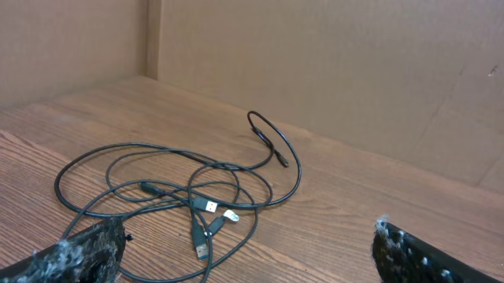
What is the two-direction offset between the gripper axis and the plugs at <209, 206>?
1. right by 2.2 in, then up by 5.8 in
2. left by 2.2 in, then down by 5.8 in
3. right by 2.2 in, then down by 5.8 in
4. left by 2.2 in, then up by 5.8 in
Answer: 2.
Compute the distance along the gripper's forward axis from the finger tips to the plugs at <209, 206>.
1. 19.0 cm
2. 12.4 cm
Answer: 1.
